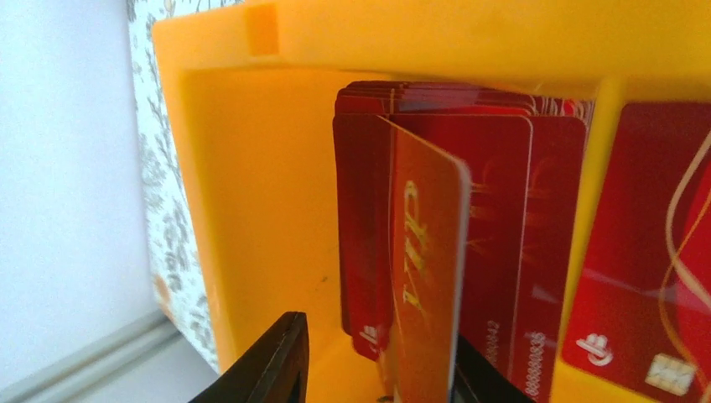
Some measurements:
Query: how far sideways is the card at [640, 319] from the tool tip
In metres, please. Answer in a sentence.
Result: The left-right offset of the card at [640, 319] with respect to the end effector is 0.078 metres right.
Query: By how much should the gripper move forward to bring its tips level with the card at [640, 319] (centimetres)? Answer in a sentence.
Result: Measured along the approach axis, the fingertips are short of the card at [640, 319] by 0.7 centimetres.
